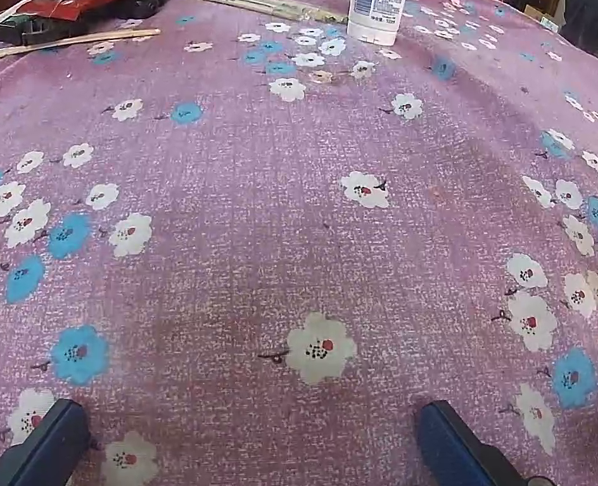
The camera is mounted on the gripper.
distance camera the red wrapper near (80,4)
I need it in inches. 9.9 in
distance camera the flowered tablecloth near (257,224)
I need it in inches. 6.1 in
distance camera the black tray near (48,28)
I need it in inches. 10.0 in
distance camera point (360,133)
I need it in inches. 8.1 in
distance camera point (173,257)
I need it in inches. 5.6 in
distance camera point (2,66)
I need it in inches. 9.9 in
